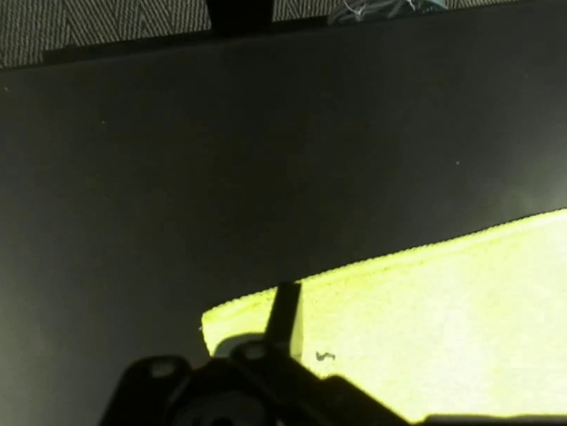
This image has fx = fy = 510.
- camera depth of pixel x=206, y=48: 18.5cm
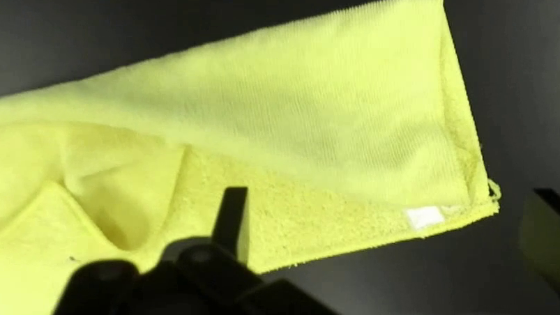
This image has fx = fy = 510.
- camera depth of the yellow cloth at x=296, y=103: 29.7cm
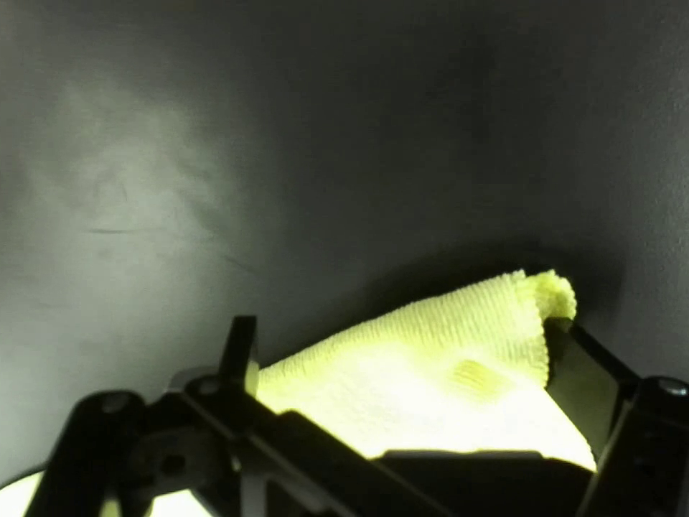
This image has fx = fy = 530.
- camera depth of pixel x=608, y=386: 13.2cm
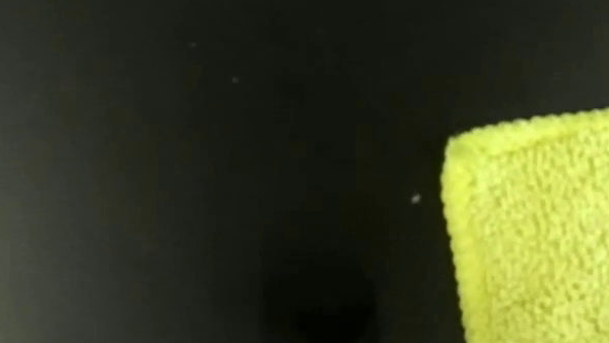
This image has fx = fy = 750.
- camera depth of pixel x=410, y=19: 14.3cm
